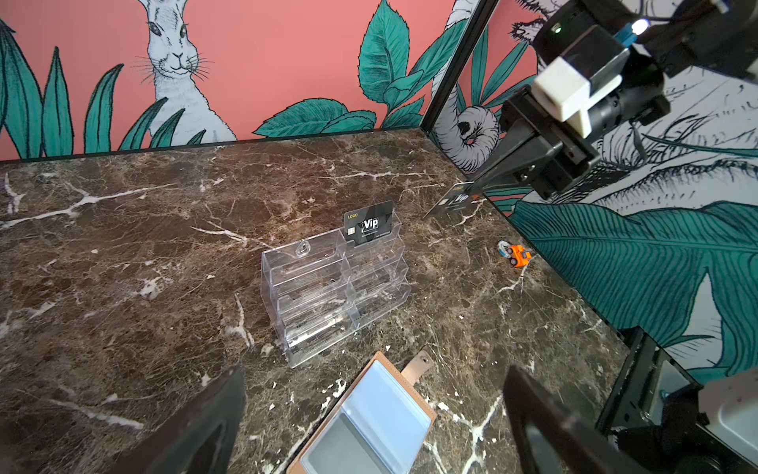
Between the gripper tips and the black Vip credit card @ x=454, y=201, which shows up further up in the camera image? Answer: The black Vip credit card @ x=454, y=201 is further up in the camera image.
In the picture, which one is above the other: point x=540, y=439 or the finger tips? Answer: In the picture, the finger tips are above point x=540, y=439.
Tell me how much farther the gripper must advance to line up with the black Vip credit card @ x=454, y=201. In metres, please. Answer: Still 0.216 metres.
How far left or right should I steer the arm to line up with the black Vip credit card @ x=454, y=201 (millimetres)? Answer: Maybe 91 millimetres to the right.
